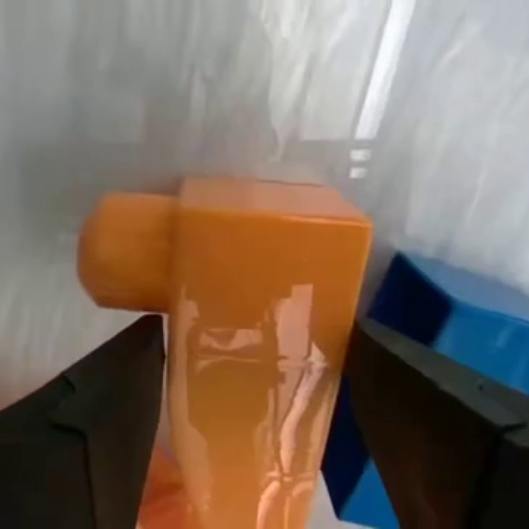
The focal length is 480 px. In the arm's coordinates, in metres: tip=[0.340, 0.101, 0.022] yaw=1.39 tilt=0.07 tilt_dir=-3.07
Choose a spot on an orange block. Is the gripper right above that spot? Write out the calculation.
Orange block: at (262, 338)
Spot straight below the gripper: (253, 345)
Offset right in the image ≈ 0.001 m
Offset up in the image ≈ 0.008 m
Image right, in the arm's axes = (cos(yaw), sin(yaw)) = (cos(1.39), sin(1.39)) = (0.180, 0.984)
Image up, in the arm's axes = (-sin(yaw), cos(yaw)) = (-0.984, 0.180)
Move = offset right * image right + offset up * image up = 0.001 * (0.180, 0.984) + 0.008 * (-0.984, 0.180) = (-0.008, 0.002) m
New position = tip + move = (0.340, 0.101) + (-0.008, 0.002) = (0.332, 0.103) m
Length of the move = sqrt((-0.008)^2 + 0.002^2) = 0.008 m
Lined up (within 0.02 m)? 0.008 < 0.02, so yes
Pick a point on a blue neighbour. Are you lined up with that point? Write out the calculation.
Blue neighbour: at (490, 353)
Spot straight below the gripper: (253, 345)
Offset right in the image ≈ 0.052 m
Offset up in the image ≈ 0.001 m
Image right, in the arm's axes = (cos(yaw), sin(yaw)) = (cos(1.39), sin(1.39)) = (0.180, 0.984)
Image up, in the arm's axes = (-sin(yaw), cos(yaw)) = (-0.984, 0.180)
Move = offset right * image right + offset up * image up = 0.052 * (0.180, 0.984) + 0.001 * (-0.984, 0.180) = (0.008, 0.051) m
New position = tip + move = (0.340, 0.101) + (0.008, 0.051) = (0.348, 0.152) m
Length of the move = sqrt(0.008^2 + 0.051^2) = 0.052 m
Lined up (within 0.02 m)? 0.052 >= 0.02, so no
